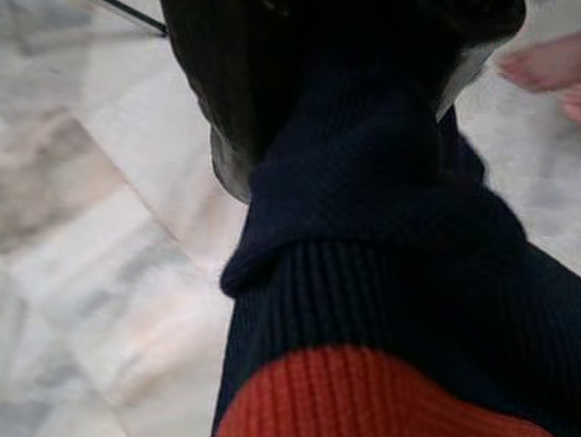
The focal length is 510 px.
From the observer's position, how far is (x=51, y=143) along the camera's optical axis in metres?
1.074

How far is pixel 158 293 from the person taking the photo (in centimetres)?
89.0

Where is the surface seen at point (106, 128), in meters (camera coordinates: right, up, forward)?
(-0.379, 0.186, 1.054)

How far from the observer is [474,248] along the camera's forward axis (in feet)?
0.203

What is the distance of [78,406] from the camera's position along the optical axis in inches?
33.67

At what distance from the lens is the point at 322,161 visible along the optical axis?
0.057 metres

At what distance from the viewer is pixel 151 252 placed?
922 millimetres

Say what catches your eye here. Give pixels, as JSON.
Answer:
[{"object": "navy sweater", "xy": [392, 294]}]

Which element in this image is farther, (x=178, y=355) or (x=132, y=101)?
(x=132, y=101)

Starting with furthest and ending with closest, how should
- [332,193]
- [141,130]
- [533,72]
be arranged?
[141,130] > [533,72] > [332,193]

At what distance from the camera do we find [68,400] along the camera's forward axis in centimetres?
86.4

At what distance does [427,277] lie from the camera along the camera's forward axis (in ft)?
0.200

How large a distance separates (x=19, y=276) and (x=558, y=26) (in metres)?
1.078

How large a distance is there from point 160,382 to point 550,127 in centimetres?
75.4

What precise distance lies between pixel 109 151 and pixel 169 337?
16.18 inches

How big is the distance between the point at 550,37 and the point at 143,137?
0.766 m

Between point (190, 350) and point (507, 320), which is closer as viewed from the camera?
point (507, 320)

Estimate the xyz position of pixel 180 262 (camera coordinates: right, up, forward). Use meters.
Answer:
(-0.193, -0.077, 0.900)
